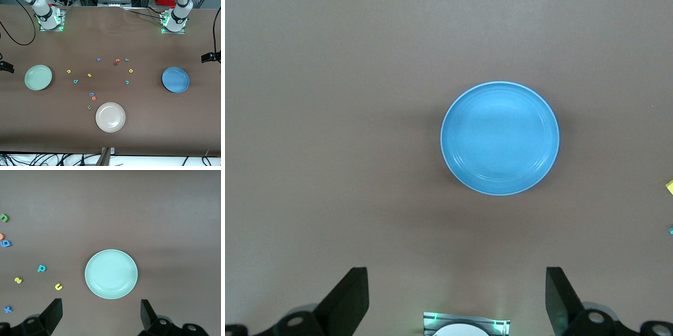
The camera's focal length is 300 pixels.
Operator: What's the spacing between the jaw tips and the blue plate at <498, 138>? No need to be exact.
Robot: ~37 cm
